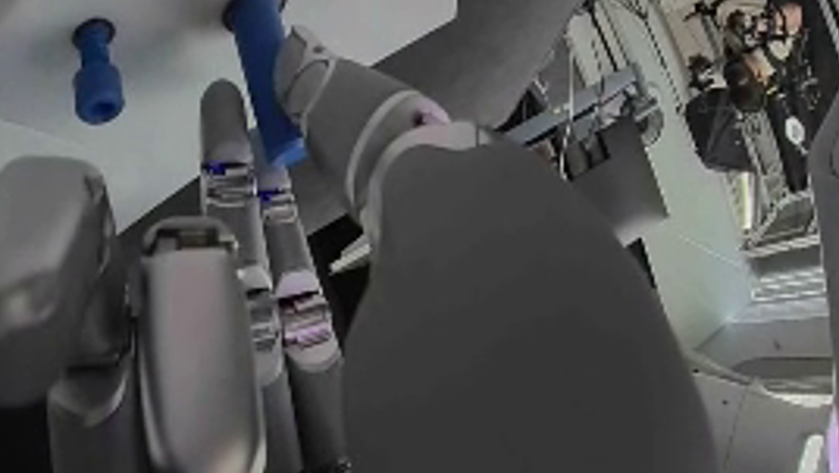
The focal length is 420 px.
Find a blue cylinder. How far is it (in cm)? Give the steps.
Pixel: (95, 89)
Opposite edges: (96, 20), (100, 123)
Apparent span = √((100 - 96)² + (123 - 20)²) = 103 px
Real span ≈ 2.3 cm
Depth = focal length · real span / apparent span = 420 · 2.3 / 103 = 9.4 cm
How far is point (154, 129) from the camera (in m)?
0.167
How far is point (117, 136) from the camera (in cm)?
15.2
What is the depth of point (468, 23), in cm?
25.6
